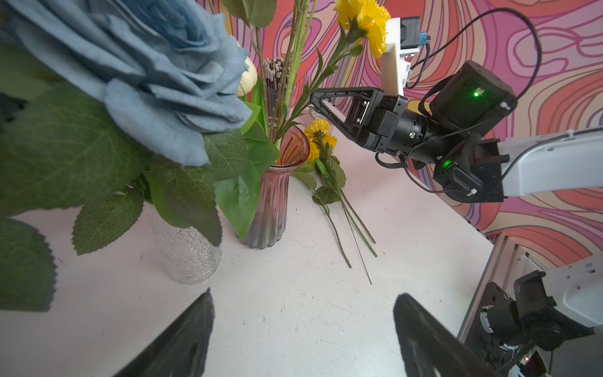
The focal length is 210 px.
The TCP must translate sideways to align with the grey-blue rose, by 5 cm to the left.
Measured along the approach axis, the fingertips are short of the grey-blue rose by 2 cm.
